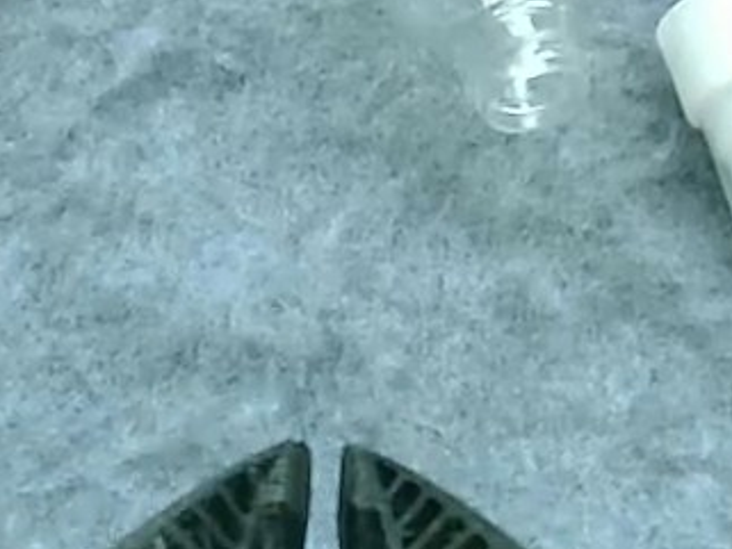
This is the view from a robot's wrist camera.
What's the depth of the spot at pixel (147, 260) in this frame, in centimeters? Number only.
18.2
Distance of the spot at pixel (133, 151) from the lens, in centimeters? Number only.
19.1
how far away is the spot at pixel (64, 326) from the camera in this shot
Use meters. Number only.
0.180
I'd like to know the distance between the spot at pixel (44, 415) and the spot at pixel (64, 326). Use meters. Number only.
0.016
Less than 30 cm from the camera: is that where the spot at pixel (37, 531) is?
yes
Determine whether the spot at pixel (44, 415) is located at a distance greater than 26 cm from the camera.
no
